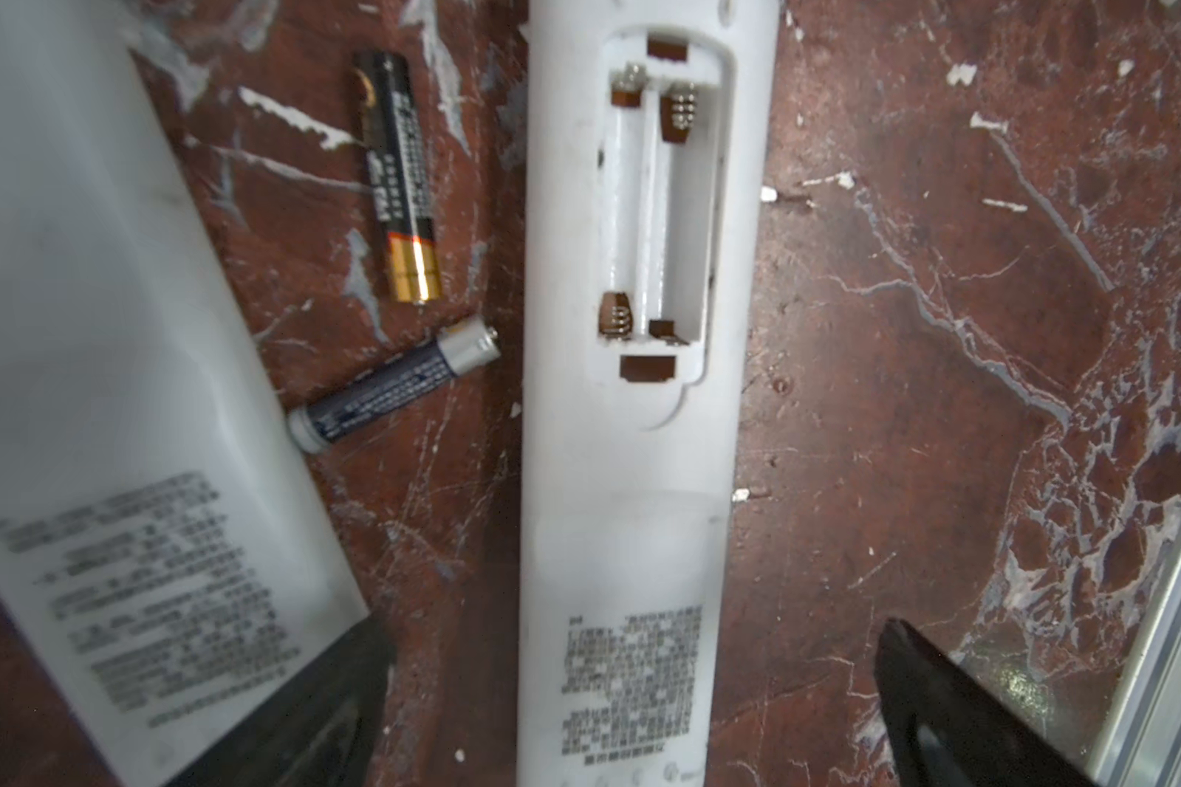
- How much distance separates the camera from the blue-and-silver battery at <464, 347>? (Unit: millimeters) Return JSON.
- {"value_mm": 104}
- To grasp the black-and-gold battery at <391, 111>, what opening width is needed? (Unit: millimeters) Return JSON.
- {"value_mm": 10}
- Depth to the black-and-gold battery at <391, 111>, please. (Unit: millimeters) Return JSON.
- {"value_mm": 93}
